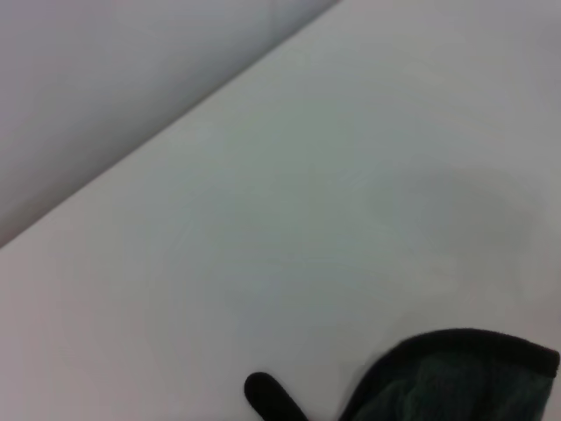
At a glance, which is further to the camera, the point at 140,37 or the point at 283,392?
the point at 140,37

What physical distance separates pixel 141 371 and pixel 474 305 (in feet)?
0.573

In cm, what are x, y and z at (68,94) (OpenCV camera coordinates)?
(-12.5, -7.2, 32.8)

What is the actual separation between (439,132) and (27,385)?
0.941 ft

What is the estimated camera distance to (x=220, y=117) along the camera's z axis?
1.238ft

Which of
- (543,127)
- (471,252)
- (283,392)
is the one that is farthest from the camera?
(543,127)

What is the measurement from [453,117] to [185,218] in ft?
0.642

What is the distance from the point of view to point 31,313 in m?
0.289

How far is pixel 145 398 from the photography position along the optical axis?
26.0 cm

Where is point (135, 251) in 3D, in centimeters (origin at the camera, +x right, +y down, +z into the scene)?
(-8.1, 2.2, 31.1)

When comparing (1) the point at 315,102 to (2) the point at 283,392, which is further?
(1) the point at 315,102

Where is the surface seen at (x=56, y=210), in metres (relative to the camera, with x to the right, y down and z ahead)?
(-0.134, -0.001, 0.331)

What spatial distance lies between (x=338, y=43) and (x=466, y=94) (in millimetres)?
108

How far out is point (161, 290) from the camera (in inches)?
11.62

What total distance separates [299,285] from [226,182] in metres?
0.088

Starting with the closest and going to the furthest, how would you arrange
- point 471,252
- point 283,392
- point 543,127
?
point 283,392
point 471,252
point 543,127

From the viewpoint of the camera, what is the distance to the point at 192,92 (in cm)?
40.8

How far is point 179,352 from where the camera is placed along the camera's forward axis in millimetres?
273

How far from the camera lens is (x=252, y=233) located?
316 millimetres

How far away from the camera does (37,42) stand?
296 mm

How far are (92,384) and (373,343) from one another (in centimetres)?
14.1

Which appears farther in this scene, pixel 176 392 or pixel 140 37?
pixel 140 37

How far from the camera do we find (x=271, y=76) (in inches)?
15.84
